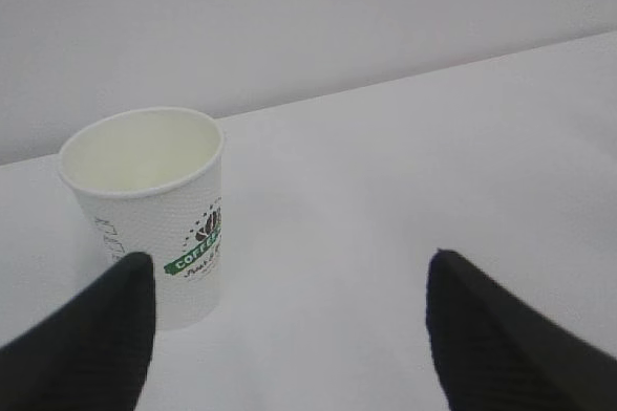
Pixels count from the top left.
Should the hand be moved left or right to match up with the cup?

To bring the tool in line with the cup, nudge it left.

